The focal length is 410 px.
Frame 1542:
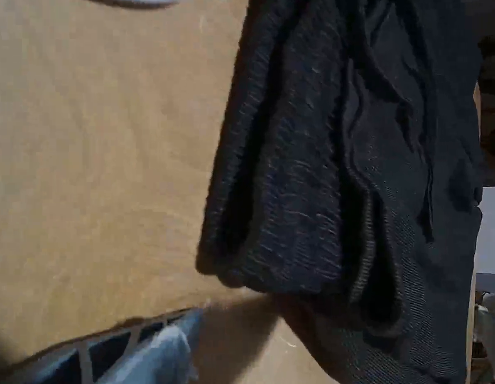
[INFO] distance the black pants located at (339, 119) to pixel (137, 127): 79 mm.
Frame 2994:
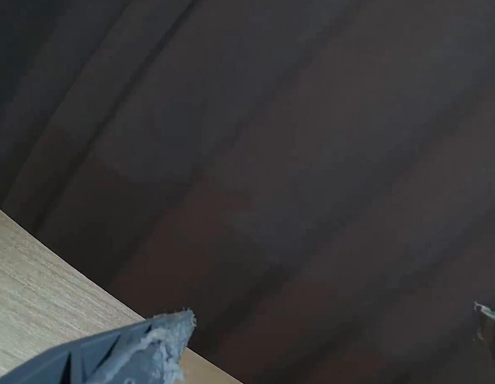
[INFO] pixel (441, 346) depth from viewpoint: 838 mm.
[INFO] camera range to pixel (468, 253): 739 mm.
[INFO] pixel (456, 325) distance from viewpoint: 808 mm.
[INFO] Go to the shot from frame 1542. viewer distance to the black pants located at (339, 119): 157 mm.
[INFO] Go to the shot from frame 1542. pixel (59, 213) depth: 95 mm.
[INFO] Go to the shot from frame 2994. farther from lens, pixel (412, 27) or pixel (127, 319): Pixel (412, 27).
